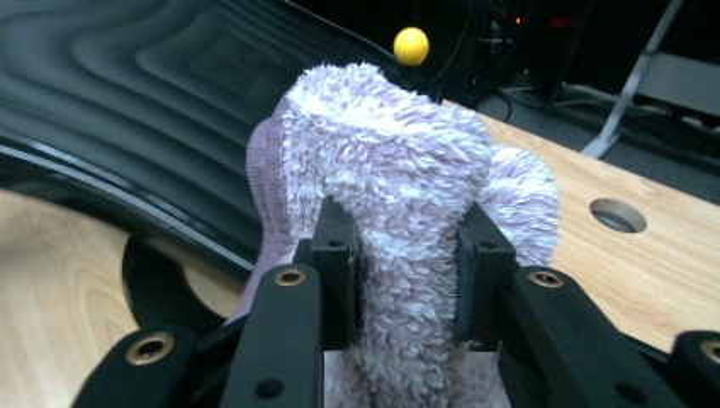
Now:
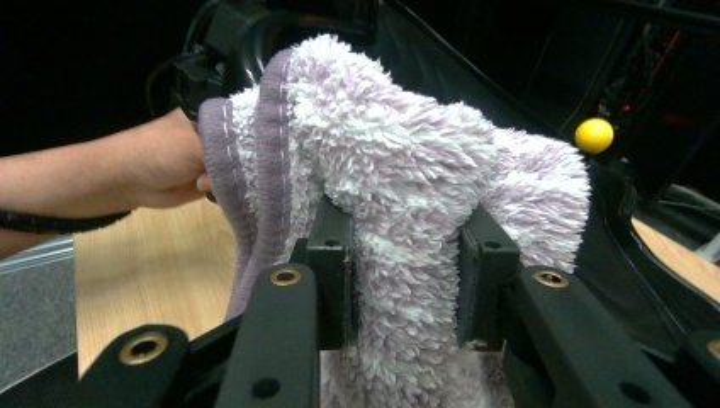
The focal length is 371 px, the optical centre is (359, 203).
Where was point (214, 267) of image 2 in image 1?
[33, 253]
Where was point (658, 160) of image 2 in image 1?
[549, 65]
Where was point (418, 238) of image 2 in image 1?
moved
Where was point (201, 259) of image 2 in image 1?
[17, 248]
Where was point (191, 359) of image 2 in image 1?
on the gripper
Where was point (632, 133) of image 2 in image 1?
[527, 44]
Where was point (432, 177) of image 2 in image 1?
moved
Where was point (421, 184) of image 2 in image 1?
moved
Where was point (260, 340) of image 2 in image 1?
on the gripper
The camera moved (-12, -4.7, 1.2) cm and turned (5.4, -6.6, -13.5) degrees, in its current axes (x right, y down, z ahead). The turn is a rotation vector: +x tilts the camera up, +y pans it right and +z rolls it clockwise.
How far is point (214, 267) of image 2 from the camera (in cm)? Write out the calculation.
Match in image 1: (33, 253)
Lens distortion: small
Without the rotation = (33, 253) rotated by (-5.4, 6.6, 13.5) degrees = (94, 216)
Parallax in x = 94 - 214 = -120 px
Pixels from centre = 94 - 359 = -265 px
Depth = (focal length * move right - pixels from centre * move ahead) / parallax = (371 * (-12) - (-265) * 1.2) / (-120) = (-4452 - (-318)) / (-120) = -4134 / (-120) = 34.5 cm
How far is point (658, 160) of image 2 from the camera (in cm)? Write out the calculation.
Match in image 1: (549, 65)
Lens distortion: small
Without the rotation = (549, 65) rotated by (-5.4, 6.6, 13.5) degrees = (626, 150)
Parallax in x = 626 - 658 = -32 px
Pixels from centre = 626 - 359 = 267 px
Depth = (focal length * move right - pixels from centre * move ahead) / parallax = (371 * (-12) - 267 * 1.2) / (-32) = (-4452 - 320.4) / (-32) = -4772.4 / (-32) = 149.1 cm
